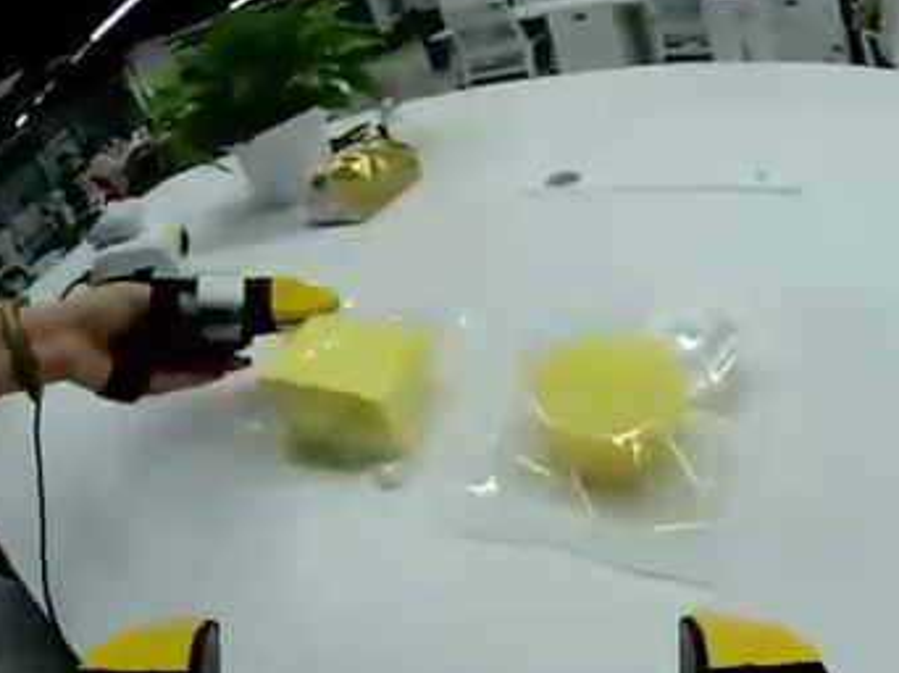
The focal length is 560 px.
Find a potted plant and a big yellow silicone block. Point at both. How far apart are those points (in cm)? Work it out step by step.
Potted plant: at (266, 74), depth ≈ 66.8 cm
Big yellow silicone block: at (348, 379), depth ≈ 32.8 cm
Offset in the image plane ≈ 47.5 cm
Depth offset = 66.8 − 32.8 = 34.0 cm
Straight-line distance = √(offset in the image plane² + depth offset²) = √(47.5² + 34.0²) = 58.4 cm
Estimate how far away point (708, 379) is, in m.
0.290
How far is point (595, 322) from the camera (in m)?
0.364
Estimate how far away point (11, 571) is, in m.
0.370
